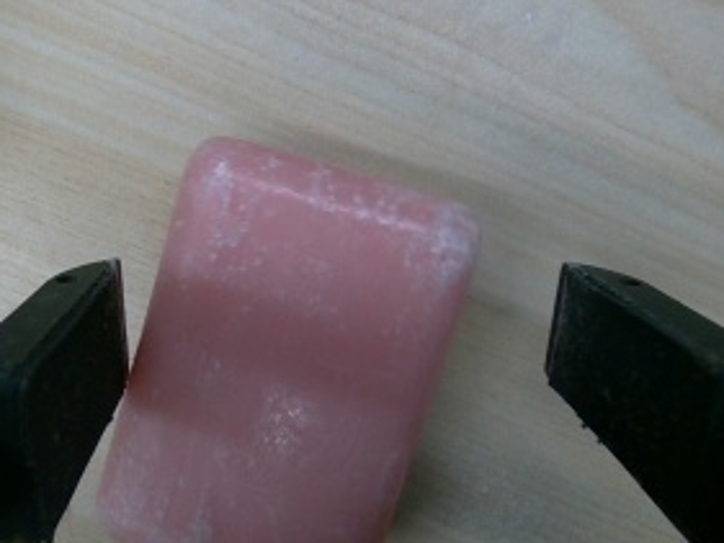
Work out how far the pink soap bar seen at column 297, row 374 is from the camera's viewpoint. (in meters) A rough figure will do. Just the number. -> 0.09
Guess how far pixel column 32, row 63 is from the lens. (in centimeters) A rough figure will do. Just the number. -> 11
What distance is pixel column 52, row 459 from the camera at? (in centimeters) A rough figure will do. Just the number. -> 6
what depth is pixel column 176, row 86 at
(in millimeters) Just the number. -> 117
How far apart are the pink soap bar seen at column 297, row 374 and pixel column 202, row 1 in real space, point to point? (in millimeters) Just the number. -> 82
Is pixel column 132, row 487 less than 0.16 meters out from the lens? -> Yes.
